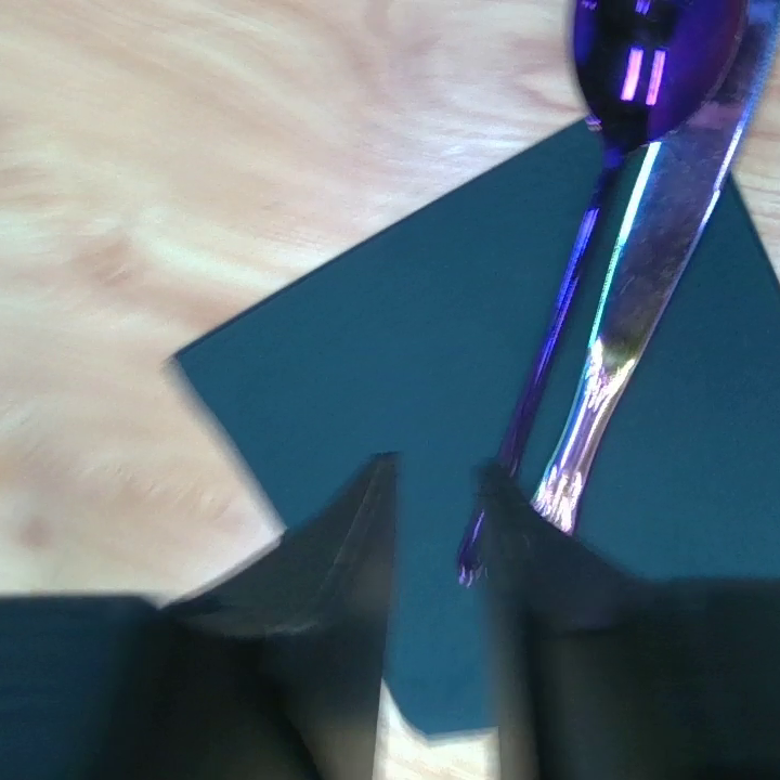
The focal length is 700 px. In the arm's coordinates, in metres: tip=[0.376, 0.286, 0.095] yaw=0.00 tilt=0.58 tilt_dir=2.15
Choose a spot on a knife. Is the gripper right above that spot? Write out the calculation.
Knife: at (645, 294)
Spot straight below the gripper: (519, 352)
Gap right in the picture ≈ 0.035 m
Gap up in the picture ≈ 0.022 m
Picture right, in the arm's axes = (cos(yaw), sin(yaw)) = (cos(0.00), sin(0.00)) = (1.000, 0.000)
Picture up, in the arm's axes = (-sin(yaw), cos(yaw)) = (0.000, 1.000)
Move = gap right × picture right + gap up × picture up = 0.035 × (1.000, 0.000) + 0.022 × (0.000, 1.000) = (0.035, 0.022) m
Target = tip + move = (0.376, 0.286) + (0.035, 0.022) = (0.411, 0.308) m
Length of the move = √(0.035² + 0.022²) = 0.041 m
Lined up (within 0.02 m)? 0.041 ≥ 0.02, so no
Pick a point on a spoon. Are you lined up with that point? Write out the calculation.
Spoon: at (651, 56)
Spot straight below the gripper: (519, 352)
Gap right in the picture ≈ 0.033 m
Gap up in the picture ≈ 0.081 m
Picture right, in the arm's axes = (cos(yaw), sin(yaw)) = (cos(0.00), sin(0.00)) = (1.000, 0.000)
Picture up, in the arm's axes = (-sin(yaw), cos(yaw)) = (0.000, 1.000)
Move = gap right × picture right + gap up × picture up = 0.033 × (1.000, 0.000) + 0.081 × (0.000, 1.000) = (0.033, 0.081) m
Target = tip + move = (0.376, 0.286) + (0.033, 0.081) = (0.409, 0.367) m
Length of the move = √(0.033² + 0.081²) = 0.087 m
Lined up (within 0.02 m)? 0.087 ≥ 0.02, so no
